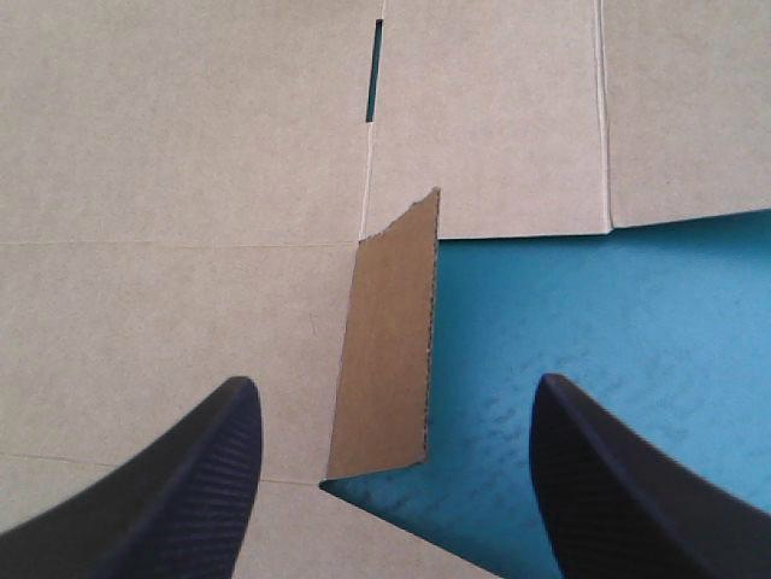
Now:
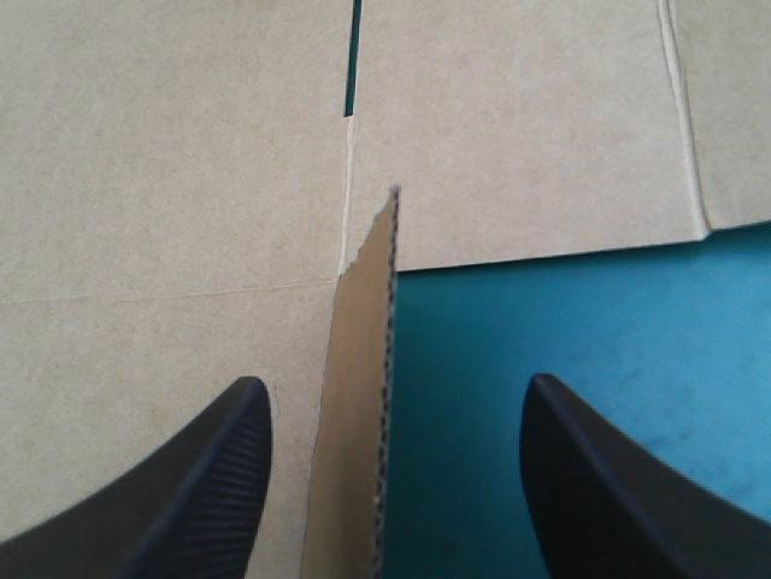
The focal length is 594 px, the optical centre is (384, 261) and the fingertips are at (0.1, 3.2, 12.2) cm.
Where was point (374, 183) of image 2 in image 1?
[387, 175]
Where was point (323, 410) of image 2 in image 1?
[348, 332]
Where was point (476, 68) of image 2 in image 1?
[467, 98]
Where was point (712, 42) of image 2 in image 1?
[628, 103]
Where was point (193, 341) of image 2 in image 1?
[244, 280]
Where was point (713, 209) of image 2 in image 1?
[616, 214]
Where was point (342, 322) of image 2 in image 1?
[368, 275]
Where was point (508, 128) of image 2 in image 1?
[488, 145]
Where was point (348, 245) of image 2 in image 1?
[367, 219]
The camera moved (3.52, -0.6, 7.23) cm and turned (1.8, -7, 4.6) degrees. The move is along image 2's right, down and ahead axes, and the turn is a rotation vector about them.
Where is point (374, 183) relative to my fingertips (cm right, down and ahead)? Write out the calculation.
Match in image 1: (387, 175)
Lens distortion: small
Without the rotation = (387, 175) rotated by (-1.8, 7, -4.6) degrees = (454, 191)
Shift in x = 454 - 374 = 80 px
Pixels from centre = 454 - 384 = 70 px
Depth = (focal length × move right - pixels from centre × move ahead) / shift = (594 × 3.52 - 70 × 7.23) / 80 = (2090.88 - 506.1) / 80 = 1584.78 / 80 = 19.8 cm
Right of the camera = (x - centre x) × depth / focal length = (374 - 384) × 19.8 / 594 = -0.3 cm
Down from the camera = (y - centre y) × depth / focal length = (183 - 261) × 19.8 / 594 = -2.6 cm
Offset = (right, down, depth) - fingertips = (-0.3, -2.6, 19.8) - (0.1, 3.2, 12.2) = (-0.4, -5.8, 7.6) cm
Between the fingers? no
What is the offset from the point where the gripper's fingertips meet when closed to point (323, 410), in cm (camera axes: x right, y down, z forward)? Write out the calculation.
Match in image 1: (348, 332)
Lens distortion: small
Without the rotation = (348, 332) rotated by (-1.8, 7, -4.6) degrees = (427, 351)
Shift in x = 427 - 323 = 104 px
Pixels from centre = 427 - 384 = 43 px
Depth = (focal length × move right - pixels from centre × move ahead) / shift = (594 × 3.52 - 43 × 7.23) / 104 = (2090.88 - 310.89) / 104 = 1779.99 / 104 = 17.1 cm
Right of the camera = (x - centre x) × depth / focal length = (323 - 384) × 17.1 / 594 = -1.8 cm
Down from the camera = (y - centre y) × depth / focal length = (410 - 261) × 17.1 / 594 = 4.3 cm
Offset = (right, down, depth) - fingertips = (-1.8, 4.3, 17.1) - (0.1, 3.2, 12.2) = (-1.9, 1.1, 4.9) cm
Between the fingers? no
